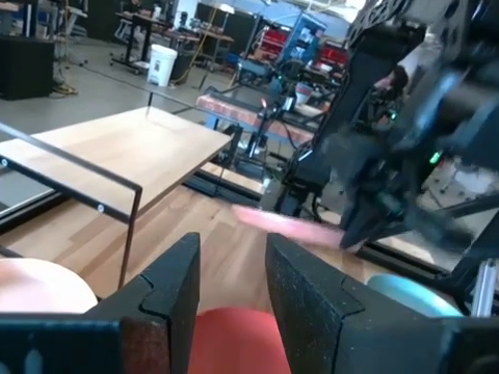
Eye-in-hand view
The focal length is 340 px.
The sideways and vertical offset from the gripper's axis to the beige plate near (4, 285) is 255 millimetres left and 191 millimetres down.
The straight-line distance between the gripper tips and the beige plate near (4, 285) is 400 millimetres.
